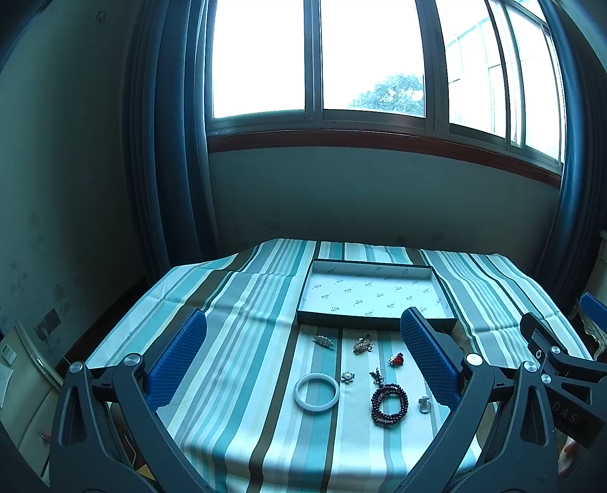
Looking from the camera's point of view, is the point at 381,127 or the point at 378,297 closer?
the point at 378,297

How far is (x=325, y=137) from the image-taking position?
870 mm

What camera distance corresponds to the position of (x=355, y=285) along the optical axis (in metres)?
0.559

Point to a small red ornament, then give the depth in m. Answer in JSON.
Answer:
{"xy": [396, 358], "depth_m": 0.344}

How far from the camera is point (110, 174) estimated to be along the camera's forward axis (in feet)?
3.323

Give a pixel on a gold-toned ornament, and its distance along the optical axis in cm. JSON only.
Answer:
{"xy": [362, 344], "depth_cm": 38.1}

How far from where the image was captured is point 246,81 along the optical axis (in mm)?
904

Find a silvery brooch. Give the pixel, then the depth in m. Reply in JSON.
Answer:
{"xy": [323, 340], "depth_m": 0.398}

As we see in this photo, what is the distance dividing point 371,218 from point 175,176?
83.8 centimetres

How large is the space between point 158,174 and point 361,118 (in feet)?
2.999

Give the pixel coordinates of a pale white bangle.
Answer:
(315, 390)

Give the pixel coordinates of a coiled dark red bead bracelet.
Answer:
(388, 404)

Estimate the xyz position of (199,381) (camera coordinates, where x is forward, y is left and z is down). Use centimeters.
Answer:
(30.9, 17.0, 22.3)

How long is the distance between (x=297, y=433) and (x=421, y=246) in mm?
986

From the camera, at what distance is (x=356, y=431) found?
0.239 metres

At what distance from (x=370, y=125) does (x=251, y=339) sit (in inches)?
36.61

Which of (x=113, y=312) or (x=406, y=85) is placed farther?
(x=113, y=312)

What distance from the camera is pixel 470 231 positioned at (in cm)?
92.6

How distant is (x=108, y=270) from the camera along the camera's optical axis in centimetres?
109.3

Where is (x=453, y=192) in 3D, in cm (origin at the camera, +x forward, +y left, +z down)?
(86.8, -67.1, -24.1)

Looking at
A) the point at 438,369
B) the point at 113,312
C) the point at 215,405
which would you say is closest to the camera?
the point at 438,369

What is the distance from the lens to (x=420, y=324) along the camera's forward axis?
0.300 ft

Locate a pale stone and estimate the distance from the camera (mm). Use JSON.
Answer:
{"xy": [424, 404], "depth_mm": 260}
